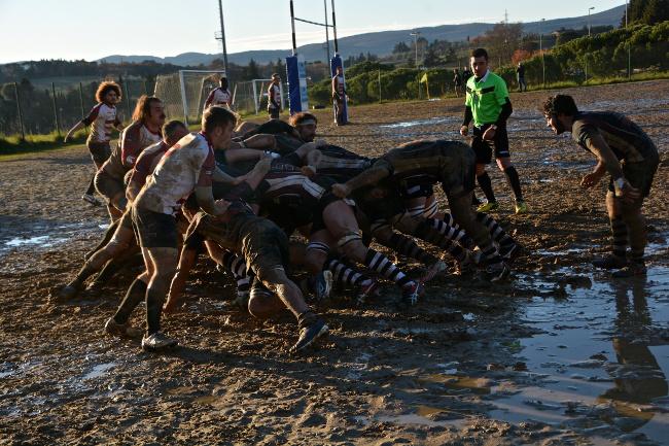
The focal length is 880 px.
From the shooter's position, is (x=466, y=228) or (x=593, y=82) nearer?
(x=466, y=228)

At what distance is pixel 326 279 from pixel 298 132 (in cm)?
246

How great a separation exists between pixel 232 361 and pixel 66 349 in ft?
4.66

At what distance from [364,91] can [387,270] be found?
4805cm

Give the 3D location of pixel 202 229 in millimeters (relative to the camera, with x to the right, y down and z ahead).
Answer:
(-1045, 49, 6953)

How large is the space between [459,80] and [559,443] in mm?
44221

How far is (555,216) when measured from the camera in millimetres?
9977

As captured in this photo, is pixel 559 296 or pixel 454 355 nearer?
pixel 454 355

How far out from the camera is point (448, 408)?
4766 mm

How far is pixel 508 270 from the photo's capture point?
751 centimetres

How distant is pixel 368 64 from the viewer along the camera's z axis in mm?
70000

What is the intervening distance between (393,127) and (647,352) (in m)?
22.4

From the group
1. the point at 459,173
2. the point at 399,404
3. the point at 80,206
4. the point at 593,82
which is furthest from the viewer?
the point at 593,82

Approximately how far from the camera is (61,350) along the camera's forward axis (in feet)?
21.3

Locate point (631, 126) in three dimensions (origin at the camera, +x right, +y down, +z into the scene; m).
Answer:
(2.45, -0.80, 7.27)

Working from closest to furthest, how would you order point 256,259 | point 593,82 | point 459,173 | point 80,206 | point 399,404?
1. point 399,404
2. point 256,259
3. point 459,173
4. point 80,206
5. point 593,82

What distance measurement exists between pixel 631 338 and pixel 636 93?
97.2 ft

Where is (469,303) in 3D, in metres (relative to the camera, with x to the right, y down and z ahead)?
(1.06, 0.63, 6.88)

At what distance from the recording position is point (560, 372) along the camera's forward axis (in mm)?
5188

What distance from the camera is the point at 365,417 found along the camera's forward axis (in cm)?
474

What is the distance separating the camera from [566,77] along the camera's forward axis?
1912 inches

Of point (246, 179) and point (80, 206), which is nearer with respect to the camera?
point (246, 179)

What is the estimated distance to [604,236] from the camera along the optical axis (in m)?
8.84
